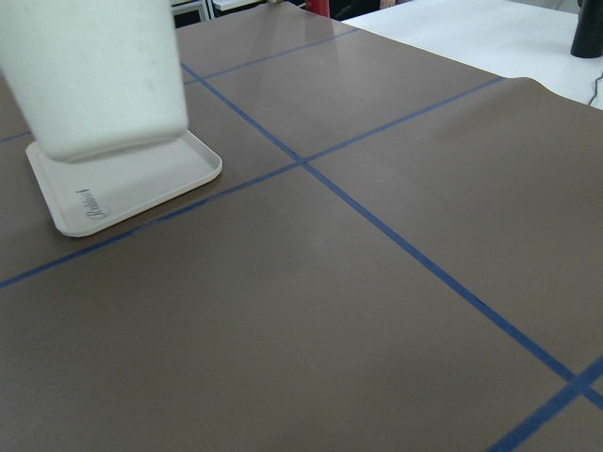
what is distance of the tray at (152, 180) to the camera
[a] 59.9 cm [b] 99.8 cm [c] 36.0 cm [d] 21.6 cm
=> a
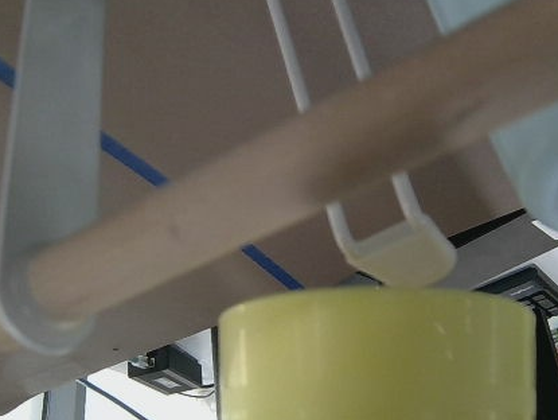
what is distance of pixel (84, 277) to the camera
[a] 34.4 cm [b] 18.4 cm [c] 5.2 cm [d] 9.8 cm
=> d
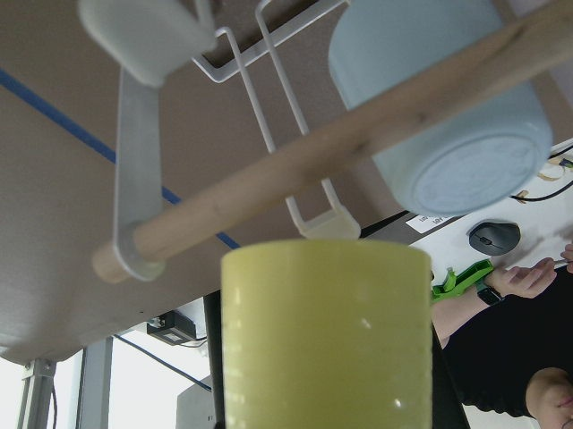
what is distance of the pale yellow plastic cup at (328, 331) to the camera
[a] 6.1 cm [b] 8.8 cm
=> b
